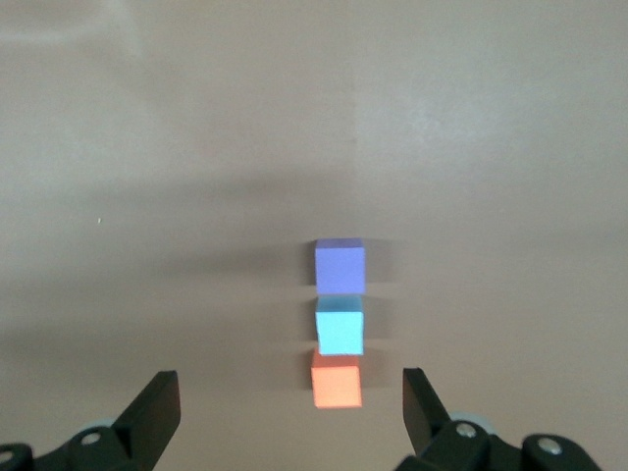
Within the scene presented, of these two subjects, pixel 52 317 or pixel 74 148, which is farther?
pixel 52 317

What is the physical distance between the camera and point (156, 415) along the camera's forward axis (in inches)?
5.02

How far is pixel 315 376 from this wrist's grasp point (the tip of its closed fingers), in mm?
376

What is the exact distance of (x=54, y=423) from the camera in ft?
2.097

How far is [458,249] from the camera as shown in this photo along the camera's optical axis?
52.3 cm

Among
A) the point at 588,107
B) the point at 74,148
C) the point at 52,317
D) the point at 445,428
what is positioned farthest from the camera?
the point at 52,317

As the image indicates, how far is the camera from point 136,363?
602mm

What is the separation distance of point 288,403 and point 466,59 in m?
0.552

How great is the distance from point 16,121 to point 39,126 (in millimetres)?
34

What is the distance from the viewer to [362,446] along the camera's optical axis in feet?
1.993

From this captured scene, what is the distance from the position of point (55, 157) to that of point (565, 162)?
695 millimetres

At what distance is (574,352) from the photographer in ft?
1.786

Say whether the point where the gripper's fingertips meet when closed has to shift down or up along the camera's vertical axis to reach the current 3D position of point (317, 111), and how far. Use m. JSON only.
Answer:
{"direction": "up", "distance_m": 0.224}

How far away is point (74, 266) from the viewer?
57.1 centimetres

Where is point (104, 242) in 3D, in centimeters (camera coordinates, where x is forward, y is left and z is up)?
(55.9, 31.4, -0.9)

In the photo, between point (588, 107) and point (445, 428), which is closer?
point (445, 428)

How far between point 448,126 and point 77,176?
1.702 ft

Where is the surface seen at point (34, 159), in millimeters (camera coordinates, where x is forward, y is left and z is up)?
(537, 403, 111)

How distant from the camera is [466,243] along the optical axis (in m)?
0.520

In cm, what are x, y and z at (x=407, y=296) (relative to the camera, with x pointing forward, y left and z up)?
(54.5, -13.1, -8.6)

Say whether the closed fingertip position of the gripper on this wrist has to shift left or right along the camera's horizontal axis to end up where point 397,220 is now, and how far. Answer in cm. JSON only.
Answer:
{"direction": "right", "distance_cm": 12.2}

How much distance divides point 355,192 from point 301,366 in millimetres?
278

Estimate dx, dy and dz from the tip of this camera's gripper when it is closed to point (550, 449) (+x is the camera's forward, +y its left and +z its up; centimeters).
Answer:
(-7.1, -6.9, 0.7)

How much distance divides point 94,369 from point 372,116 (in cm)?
58.2

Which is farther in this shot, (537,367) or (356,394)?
(537,367)

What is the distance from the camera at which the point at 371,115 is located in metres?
0.491

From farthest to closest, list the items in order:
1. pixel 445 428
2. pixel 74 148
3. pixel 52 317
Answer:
pixel 52 317
pixel 74 148
pixel 445 428
